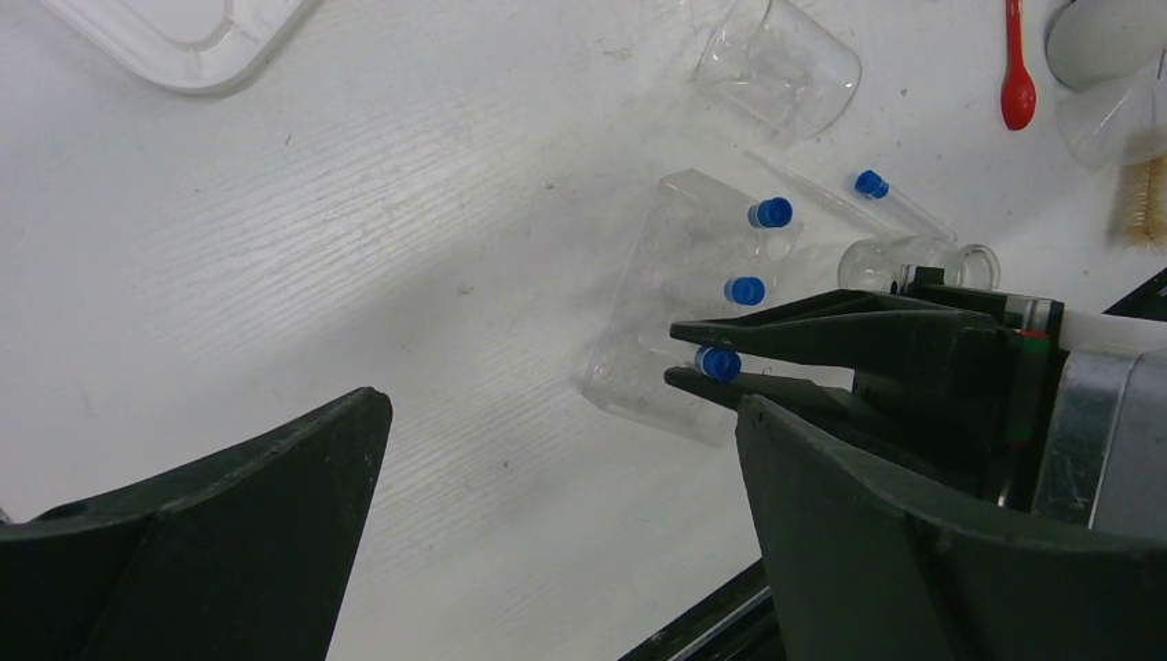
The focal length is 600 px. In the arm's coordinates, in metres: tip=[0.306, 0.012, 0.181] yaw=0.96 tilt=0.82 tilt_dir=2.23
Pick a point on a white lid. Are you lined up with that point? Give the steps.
White lid: pixel (191, 44)
Spot straight below the gripper: (476, 333)
Error right in the picture ~ -0.124 m
Error up in the picture ~ 0.132 m
Picture right, in the arm's axes = (cos(yaw), sin(yaw)) = (cos(0.96), sin(0.96)) = (0.574, 0.819)
Picture up, in the arm's axes = (-sin(yaw), cos(yaw)) = (-0.819, 0.574)
Move = error right * picture right + error up * picture up = -0.124 * (0.574, 0.819) + 0.132 * (-0.819, 0.574) = (-0.179, -0.026) m
Goal = tip + move = (0.306, 0.012) + (-0.179, -0.026) = (0.127, -0.014) m
Length of the move = sqrt((-0.179)**2 + (-0.026)**2) = 0.181 m
Lined up (within 0.02 m)? 0.181 >= 0.02, so no
